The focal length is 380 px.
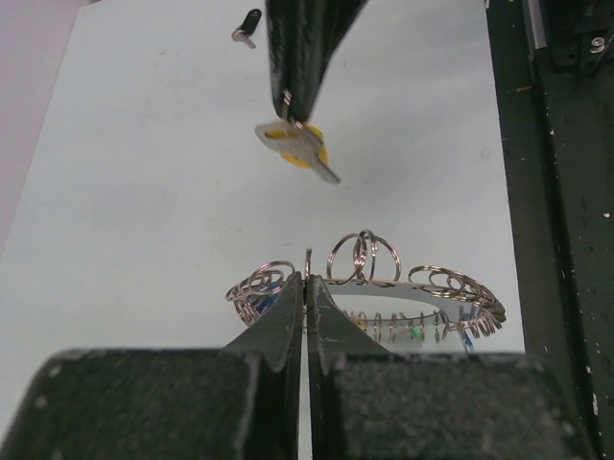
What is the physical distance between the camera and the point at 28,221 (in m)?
0.572

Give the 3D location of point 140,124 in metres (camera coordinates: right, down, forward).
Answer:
(-0.255, -0.163, 0.559)

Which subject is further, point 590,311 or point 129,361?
point 590,311

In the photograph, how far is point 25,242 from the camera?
559 mm

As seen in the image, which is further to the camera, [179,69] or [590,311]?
[179,69]

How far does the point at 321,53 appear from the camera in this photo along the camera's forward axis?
12.6 centimetres

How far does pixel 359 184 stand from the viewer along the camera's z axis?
40.8 centimetres

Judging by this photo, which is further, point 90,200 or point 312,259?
point 90,200

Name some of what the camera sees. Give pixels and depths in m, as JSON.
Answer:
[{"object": "black key", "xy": [247, 23], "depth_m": 0.535}, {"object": "yellow key", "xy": [299, 146], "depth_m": 0.148}]

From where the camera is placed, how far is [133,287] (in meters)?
0.469

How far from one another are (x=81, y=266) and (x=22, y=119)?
29.5 cm

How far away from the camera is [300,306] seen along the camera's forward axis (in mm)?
105

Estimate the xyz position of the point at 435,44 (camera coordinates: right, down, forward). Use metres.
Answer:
(0.144, -0.218, 0.430)

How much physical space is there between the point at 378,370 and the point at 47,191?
692 mm

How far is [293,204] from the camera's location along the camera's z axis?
0.428m

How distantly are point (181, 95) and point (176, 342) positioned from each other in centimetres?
35.1

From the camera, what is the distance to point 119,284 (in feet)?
1.568

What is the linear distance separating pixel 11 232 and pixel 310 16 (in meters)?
0.655
